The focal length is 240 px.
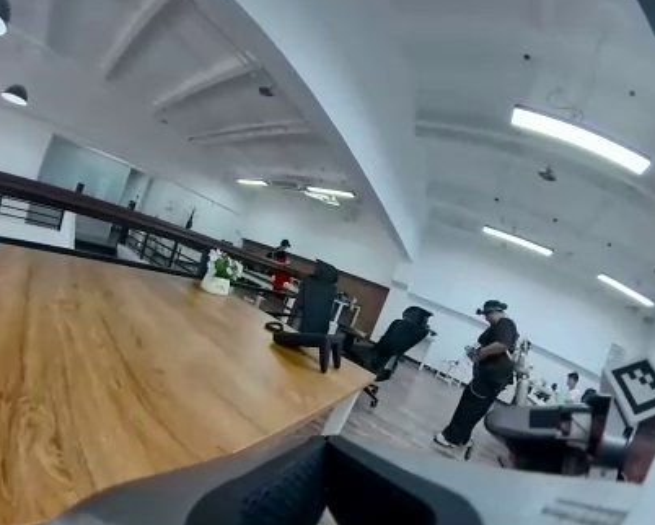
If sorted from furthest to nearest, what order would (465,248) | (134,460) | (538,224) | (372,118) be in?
(465,248), (538,224), (372,118), (134,460)

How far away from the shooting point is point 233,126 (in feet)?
16.012

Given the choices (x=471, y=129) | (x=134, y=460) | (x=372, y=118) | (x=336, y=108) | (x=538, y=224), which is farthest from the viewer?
(x=538, y=224)

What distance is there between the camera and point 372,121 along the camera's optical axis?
2.286 meters

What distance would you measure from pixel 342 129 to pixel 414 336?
6.110ft

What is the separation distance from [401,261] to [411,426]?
3.763m

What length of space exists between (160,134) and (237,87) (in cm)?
279.6

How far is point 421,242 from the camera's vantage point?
5.304 m

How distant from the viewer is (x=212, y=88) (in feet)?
12.577

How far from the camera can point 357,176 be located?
2.591 metres

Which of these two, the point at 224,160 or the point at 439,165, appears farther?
the point at 224,160

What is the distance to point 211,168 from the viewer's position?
5990 millimetres

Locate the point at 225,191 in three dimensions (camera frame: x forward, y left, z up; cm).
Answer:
(615.0, 260.2, 190.5)

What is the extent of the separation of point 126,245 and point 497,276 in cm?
832.6

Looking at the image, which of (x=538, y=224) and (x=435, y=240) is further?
(x=435, y=240)

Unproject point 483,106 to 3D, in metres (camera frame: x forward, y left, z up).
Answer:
(2.515, -1.807, 1.896)

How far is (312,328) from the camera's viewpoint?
1872 millimetres

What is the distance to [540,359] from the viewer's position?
3.792 meters

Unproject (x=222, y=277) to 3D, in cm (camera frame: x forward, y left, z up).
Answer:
(105.3, 47.1, -6.0)

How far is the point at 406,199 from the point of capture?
3.697m

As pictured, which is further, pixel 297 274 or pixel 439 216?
pixel 439 216

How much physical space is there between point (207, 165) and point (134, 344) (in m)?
6.824

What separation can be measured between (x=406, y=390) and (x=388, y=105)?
11.425 feet
